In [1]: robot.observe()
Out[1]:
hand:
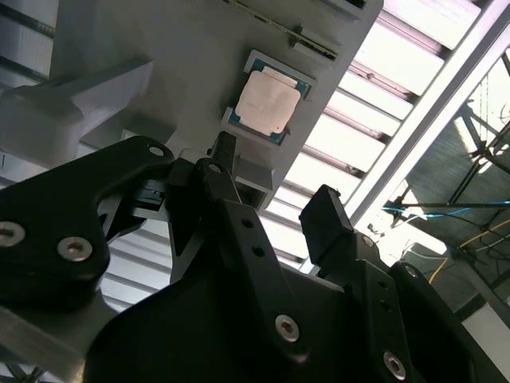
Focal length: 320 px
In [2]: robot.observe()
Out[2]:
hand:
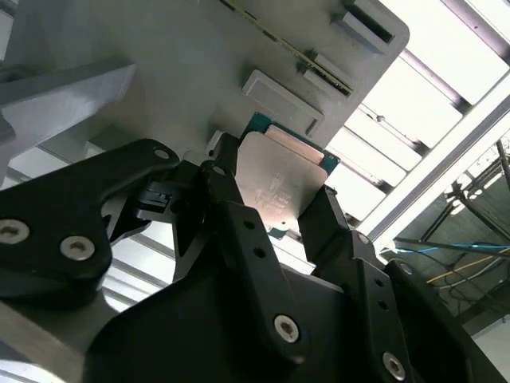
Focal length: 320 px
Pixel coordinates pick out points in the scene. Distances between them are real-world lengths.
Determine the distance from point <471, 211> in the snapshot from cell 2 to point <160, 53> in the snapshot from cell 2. Approx. 136.7 cm.
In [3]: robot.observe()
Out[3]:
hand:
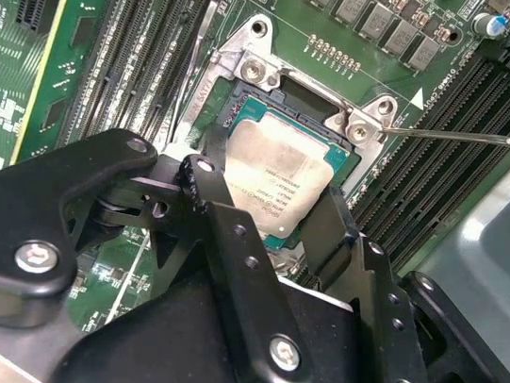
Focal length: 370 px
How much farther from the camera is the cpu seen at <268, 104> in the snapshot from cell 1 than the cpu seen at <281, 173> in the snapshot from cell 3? 10.8 cm.
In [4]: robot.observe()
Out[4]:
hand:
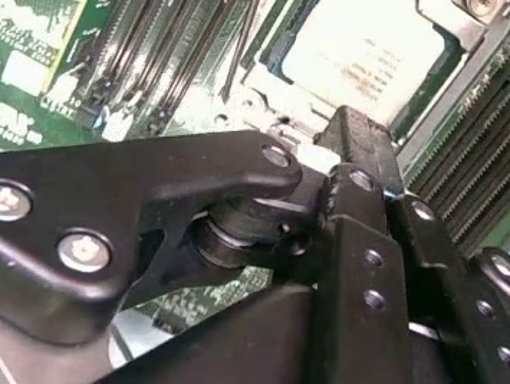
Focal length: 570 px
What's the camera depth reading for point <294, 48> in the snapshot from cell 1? Approx. 22.3 cm.
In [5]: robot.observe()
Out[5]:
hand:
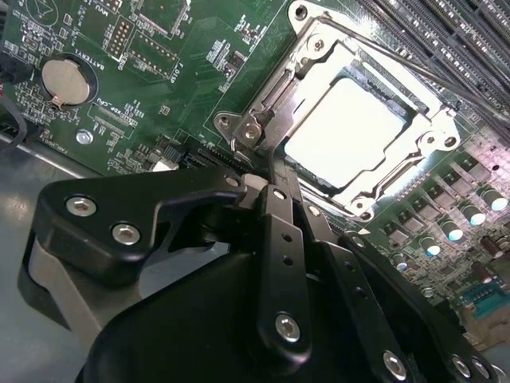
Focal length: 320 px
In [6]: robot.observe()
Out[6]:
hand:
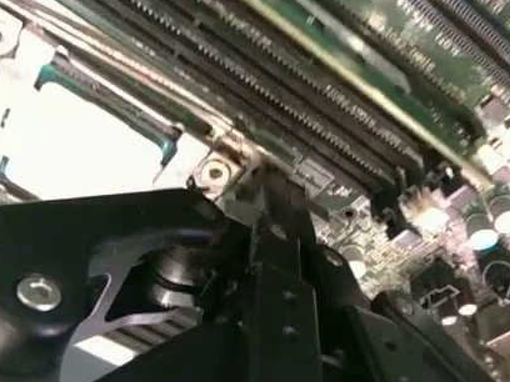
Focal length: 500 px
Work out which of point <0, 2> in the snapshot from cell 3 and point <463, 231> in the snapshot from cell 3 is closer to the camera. Point <0, 2> in the snapshot from cell 3.
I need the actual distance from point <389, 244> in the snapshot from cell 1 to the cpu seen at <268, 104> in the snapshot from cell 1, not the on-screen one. Approx. 128.1 cm.
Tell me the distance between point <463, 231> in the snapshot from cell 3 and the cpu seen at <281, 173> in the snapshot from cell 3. Approx. 9.1 cm.
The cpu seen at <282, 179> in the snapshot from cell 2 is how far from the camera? Approx. 14.2 cm.
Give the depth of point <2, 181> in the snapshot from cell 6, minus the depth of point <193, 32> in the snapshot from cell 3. 3.1 cm.
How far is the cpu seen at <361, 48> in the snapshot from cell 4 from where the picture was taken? Approx. 18.4 cm.
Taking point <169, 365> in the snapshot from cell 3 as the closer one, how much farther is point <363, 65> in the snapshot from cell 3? Approx. 8.1 cm.
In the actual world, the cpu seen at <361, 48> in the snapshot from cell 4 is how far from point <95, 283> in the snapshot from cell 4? Approx. 13.9 cm.
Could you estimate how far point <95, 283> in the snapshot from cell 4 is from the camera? Approx. 6.9 cm.
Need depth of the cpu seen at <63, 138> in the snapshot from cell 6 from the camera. Approx. 14.6 cm.
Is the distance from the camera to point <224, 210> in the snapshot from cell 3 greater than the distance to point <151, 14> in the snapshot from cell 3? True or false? False.
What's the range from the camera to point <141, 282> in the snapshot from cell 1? Approx. 37.7 cm.
